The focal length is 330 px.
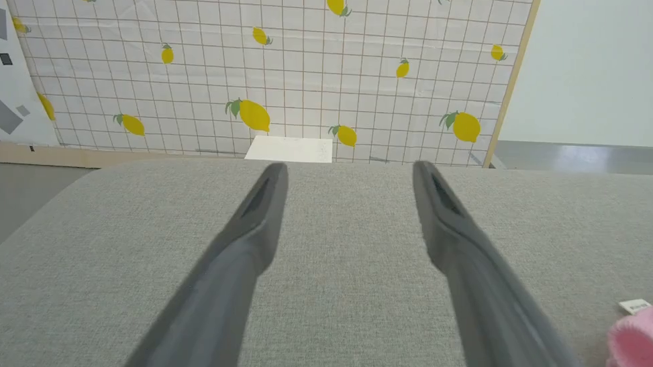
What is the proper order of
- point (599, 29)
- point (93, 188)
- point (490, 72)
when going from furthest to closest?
point (599, 29) > point (490, 72) > point (93, 188)

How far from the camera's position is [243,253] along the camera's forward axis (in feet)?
0.258

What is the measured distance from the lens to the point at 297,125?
2.956ft

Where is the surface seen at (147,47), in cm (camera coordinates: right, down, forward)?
(-44.3, -33.7, 78.1)

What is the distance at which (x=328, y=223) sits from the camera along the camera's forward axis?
0.309 m

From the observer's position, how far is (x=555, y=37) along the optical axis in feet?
2.948

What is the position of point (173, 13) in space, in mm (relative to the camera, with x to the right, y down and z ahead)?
(-361, -401, 735)

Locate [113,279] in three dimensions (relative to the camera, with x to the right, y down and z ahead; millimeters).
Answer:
(-162, 73, 258)

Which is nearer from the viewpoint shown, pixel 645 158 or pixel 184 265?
pixel 184 265

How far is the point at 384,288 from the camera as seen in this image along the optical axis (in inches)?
9.91

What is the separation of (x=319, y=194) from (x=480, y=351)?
0.287 metres

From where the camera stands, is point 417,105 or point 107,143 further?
point 107,143

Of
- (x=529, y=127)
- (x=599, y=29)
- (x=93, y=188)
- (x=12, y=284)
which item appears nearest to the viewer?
(x=12, y=284)

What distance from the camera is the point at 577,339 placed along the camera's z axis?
0.721 feet

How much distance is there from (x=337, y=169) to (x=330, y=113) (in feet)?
1.655

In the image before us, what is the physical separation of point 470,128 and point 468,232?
2.971 ft

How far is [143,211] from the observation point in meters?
0.327

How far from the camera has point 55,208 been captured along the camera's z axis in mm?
348

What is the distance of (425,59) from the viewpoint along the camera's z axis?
31.07 inches

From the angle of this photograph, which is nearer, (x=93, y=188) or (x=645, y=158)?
(x=93, y=188)

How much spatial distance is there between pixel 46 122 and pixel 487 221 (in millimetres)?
1136

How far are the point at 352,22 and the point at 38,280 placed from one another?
2.382 feet

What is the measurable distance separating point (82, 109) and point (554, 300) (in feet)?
3.595
